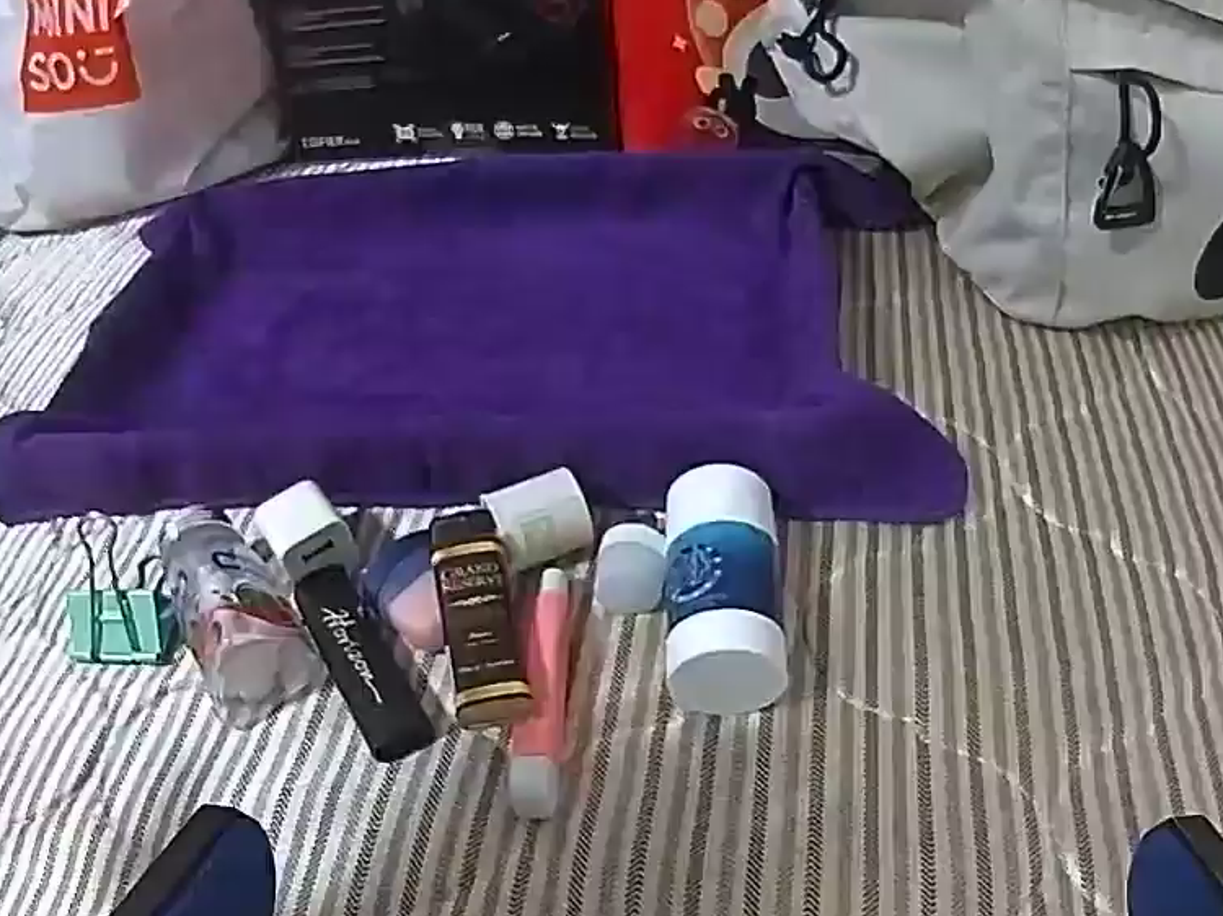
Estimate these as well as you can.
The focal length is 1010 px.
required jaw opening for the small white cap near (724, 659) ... 3 cm
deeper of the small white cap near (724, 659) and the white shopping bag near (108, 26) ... The white shopping bag
